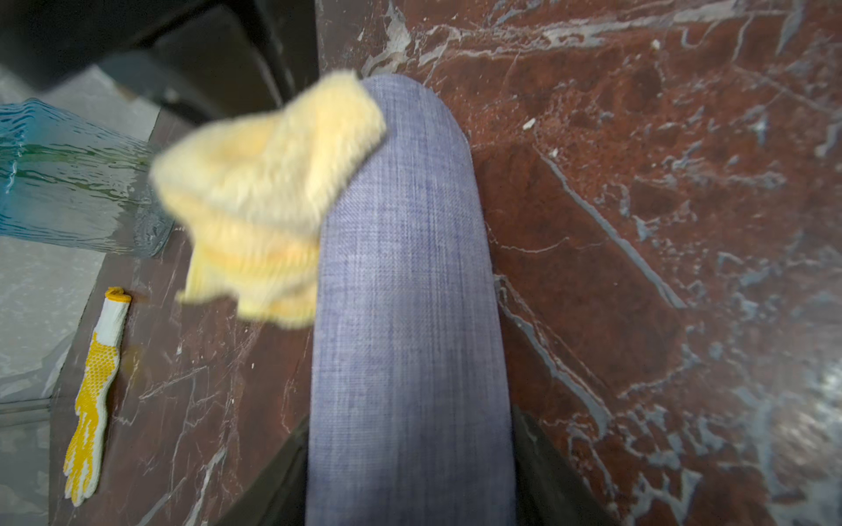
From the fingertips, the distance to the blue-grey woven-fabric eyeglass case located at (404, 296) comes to 4.5 cm.
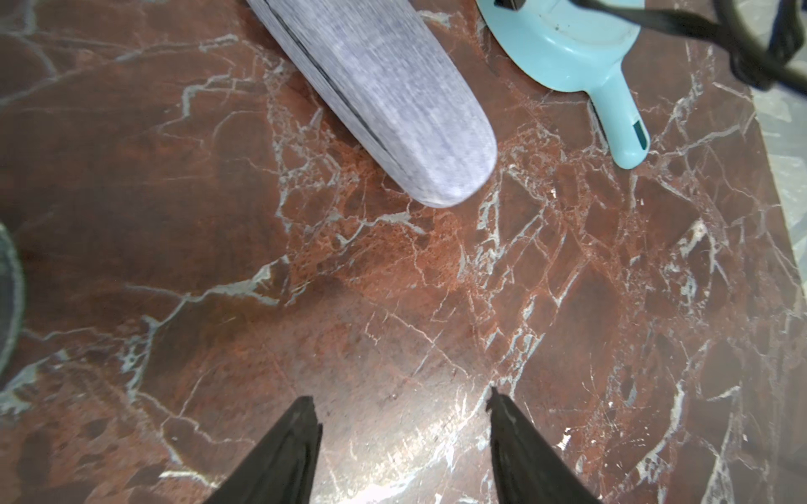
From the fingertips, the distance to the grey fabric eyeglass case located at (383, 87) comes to 12.5 cm.
